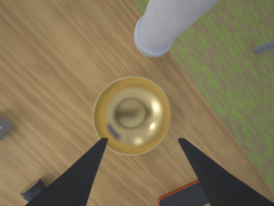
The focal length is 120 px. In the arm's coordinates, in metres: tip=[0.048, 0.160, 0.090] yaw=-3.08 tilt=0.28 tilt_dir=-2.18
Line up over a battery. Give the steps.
Battery: pixel (33, 189)
Going straight down, the gripper lands at: (130, 119)
Offset right in the image ≈ -0.185 m
Offset up in the image ≈ -0.122 m
Image right, in the arm's axes = (cos(yaw), sin(yaw)) = (cos(-3.08), sin(-3.08)) = (-0.998, -0.062)
Image up, in the arm's axes = (-sin(yaw), cos(yaw)) = (0.062, -0.998)
Move = offset right × image right + offset up × image up = -0.185 × (-0.998, -0.062) + (-0.122) × (0.062, -0.998) = (0.177, 0.133) m
New position = tip + move = (0.048, 0.160) + (0.177, 0.133) = (0.225, 0.293) m
Length of the move = √(0.177² + 0.133²) = 0.221 m
Already lined up (within 0.02 m)? 0.221 ≥ 0.02, so no
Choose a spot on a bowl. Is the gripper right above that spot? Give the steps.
Bowl: pixel (131, 115)
Going straight down, the gripper lands at: (130, 119)
Offset right in the image ≈ 0.004 m
Offset up in the image ≈ 0.010 m
Image right, in the arm's axes = (cos(yaw), sin(yaw)) = (cos(-3.08), sin(-3.08)) = (-0.998, -0.062)
Image up, in the arm's axes = (-sin(yaw), cos(yaw)) = (0.062, -0.998)
Move = offset right × image right + offset up × image up = 0.004 × (-0.998, -0.062) + 0.010 × (0.062, -0.998) = (-0.003, -0.010) m
New position = tip + move = (0.048, 0.160) + (-0.003, -0.010) = (0.045, 0.150) m
Length of the move = √((-0.003)² + (-0.010)²) = 0.010 m
Lined up (within 0.02 m)? 0.010 < 0.02, so yes
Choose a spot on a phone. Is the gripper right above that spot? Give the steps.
Phone: pixel (185, 196)
Going straight down, the gripper lands at: (130, 119)
Offset right in the image ≈ 0.143 m
Offset up in the image ≈ -0.201 m
Image right, in the arm's axes = (cos(yaw), sin(yaw)) = (cos(-3.08), sin(-3.08)) = (-0.998, -0.062)
Image up, in the arm's axes = (-sin(yaw), cos(yaw)) = (0.062, -0.998)
Move = offset right × image right + offset up × image up = 0.143 × (-0.998, -0.062) + (-0.201) × (0.062, -0.998) = (-0.155, 0.192) m
New position = tip + move = (0.048, 0.160) + (-0.155, 0.192) = (-0.107, 0.352) m
Length of the move = √((-0.155)² + 0.192²) = 0.247 m
Lined up (within 0.02 m)? 0.247 ≥ 0.02, so no
